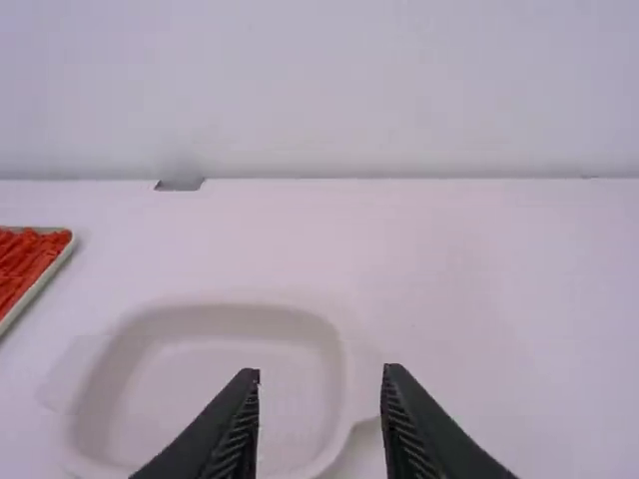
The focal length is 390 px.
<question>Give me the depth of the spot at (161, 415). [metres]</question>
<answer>0.287</answer>
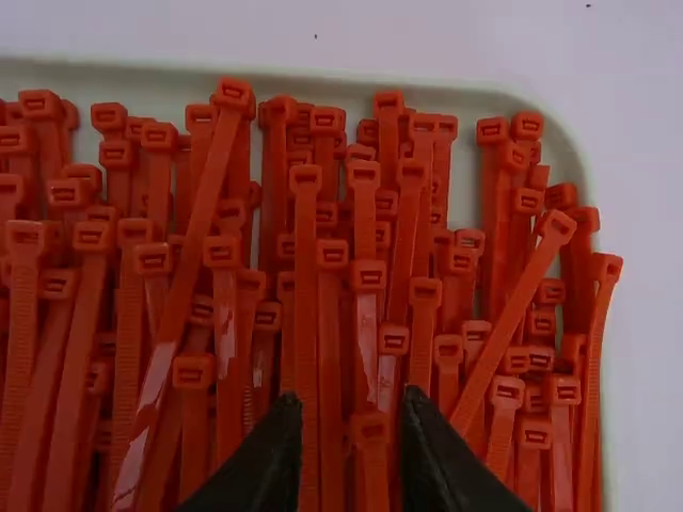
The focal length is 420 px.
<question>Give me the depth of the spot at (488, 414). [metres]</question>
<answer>0.118</answer>
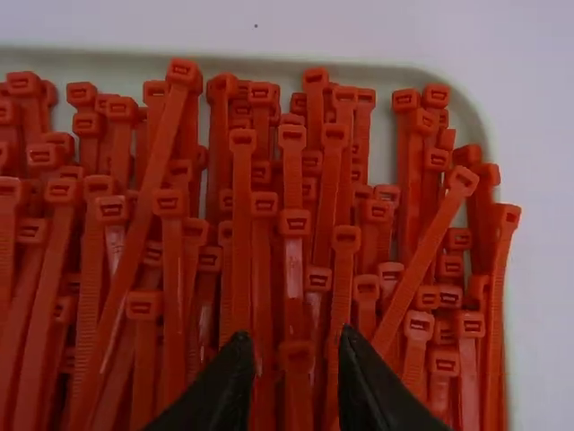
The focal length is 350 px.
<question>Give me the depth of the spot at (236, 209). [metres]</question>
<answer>0.111</answer>
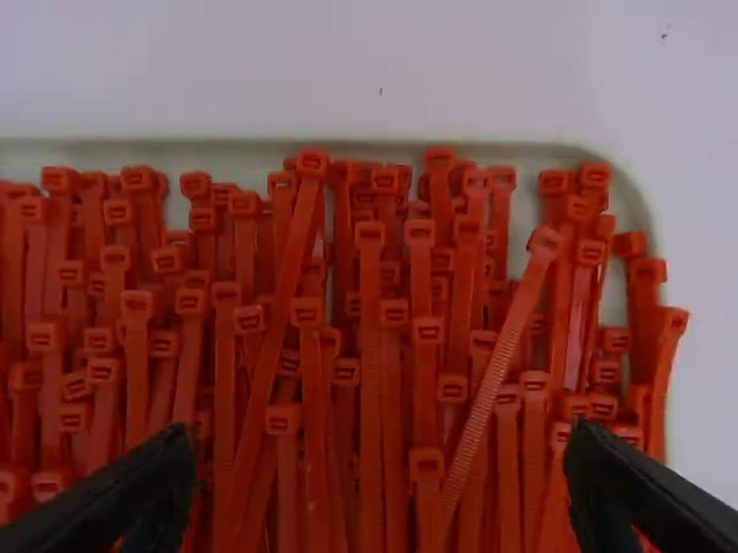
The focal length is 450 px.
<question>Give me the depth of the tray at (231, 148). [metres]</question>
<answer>0.150</answer>
